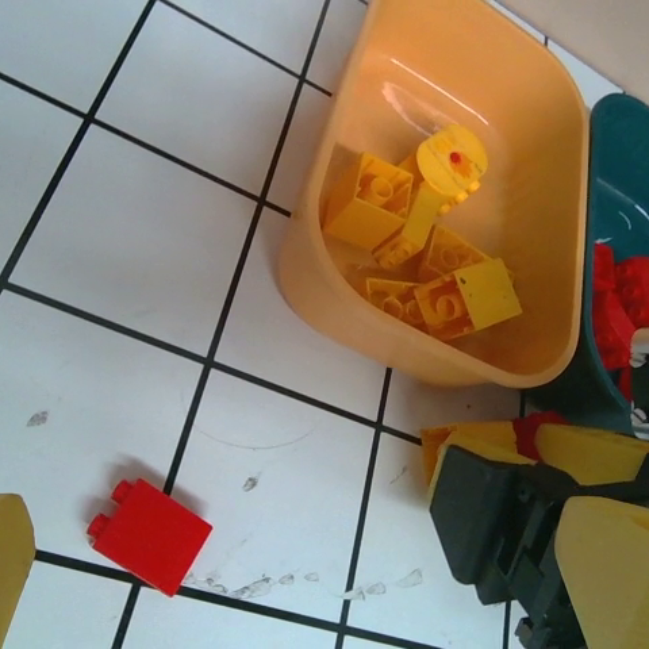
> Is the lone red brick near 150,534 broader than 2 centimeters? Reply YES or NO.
YES.
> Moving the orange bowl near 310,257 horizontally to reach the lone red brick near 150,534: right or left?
Left.
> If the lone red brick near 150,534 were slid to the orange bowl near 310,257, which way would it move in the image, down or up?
Up.
